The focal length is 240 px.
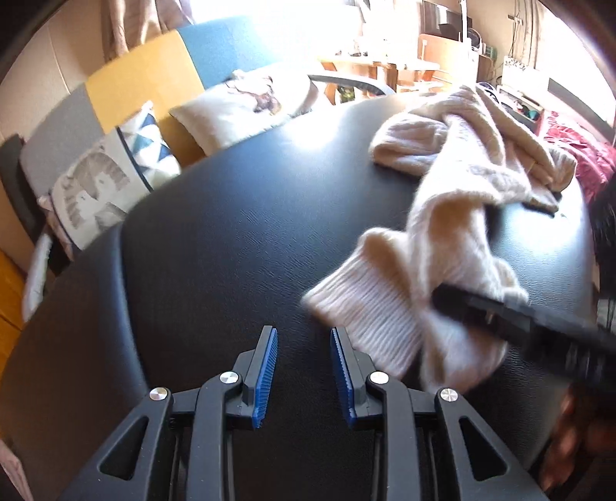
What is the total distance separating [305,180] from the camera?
0.252 m

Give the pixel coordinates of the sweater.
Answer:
(454, 215)

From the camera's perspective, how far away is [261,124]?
2.070 ft

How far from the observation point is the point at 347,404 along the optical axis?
0.238 feet

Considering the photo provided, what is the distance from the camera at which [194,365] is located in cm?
15.8

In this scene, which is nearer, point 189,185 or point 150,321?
point 150,321

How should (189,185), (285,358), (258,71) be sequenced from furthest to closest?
(258,71) > (189,185) > (285,358)

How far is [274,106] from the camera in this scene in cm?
63.0

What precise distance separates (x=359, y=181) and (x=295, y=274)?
0.427 ft

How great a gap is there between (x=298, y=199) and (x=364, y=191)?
0.069m

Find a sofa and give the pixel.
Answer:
(134, 77)

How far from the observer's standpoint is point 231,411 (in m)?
0.066

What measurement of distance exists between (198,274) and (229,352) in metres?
0.083

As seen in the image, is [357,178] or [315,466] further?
[357,178]

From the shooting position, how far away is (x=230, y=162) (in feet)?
1.013

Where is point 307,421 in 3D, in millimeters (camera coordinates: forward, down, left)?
(127, 96, -2)

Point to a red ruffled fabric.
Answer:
[578,150]

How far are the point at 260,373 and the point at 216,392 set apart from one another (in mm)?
20

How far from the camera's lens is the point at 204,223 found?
0.795ft

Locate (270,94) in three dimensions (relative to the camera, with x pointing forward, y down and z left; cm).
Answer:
(61.7, -57.3, 10.9)
